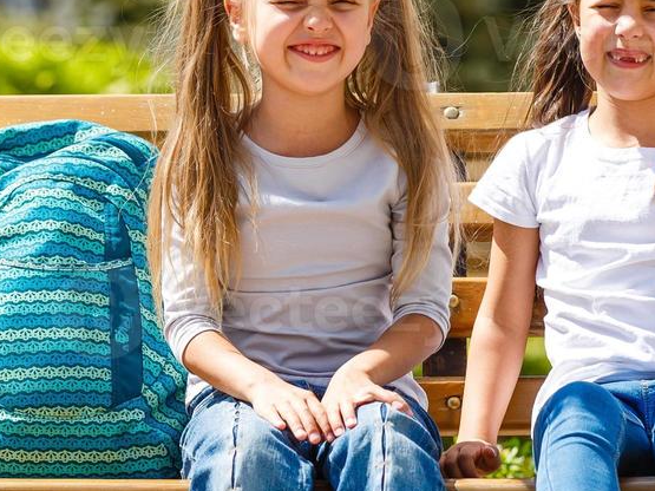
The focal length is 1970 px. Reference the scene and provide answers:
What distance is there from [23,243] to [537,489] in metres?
1.13

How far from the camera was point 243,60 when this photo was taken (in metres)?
3.66

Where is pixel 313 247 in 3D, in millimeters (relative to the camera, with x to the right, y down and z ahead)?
(-25, 3, 3492)

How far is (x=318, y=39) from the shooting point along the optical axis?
136 inches

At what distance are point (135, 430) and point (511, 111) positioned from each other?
40.4 inches

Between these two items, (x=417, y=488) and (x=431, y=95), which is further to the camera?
(x=431, y=95)

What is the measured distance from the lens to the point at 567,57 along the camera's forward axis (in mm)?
3733

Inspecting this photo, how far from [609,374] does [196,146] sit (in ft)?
2.71

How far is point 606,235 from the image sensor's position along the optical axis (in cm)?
346

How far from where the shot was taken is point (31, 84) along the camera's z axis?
733cm

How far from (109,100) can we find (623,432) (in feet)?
4.44

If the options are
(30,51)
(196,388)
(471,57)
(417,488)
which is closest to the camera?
(417,488)

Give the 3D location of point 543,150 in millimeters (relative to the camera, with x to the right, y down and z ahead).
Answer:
(395, -175, 3597)

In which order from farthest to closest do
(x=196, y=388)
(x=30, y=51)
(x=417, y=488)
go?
(x=30, y=51), (x=196, y=388), (x=417, y=488)

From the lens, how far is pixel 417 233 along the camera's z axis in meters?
3.46

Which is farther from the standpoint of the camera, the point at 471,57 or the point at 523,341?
the point at 471,57

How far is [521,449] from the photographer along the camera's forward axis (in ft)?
13.7

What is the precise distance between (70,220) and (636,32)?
1.07 metres

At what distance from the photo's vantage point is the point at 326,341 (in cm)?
348

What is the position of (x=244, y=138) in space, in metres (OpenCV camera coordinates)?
(-0.15, -0.19, 3.58)

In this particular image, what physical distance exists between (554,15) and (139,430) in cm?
110

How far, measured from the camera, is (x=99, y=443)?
3425 millimetres

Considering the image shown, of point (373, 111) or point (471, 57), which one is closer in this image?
point (373, 111)
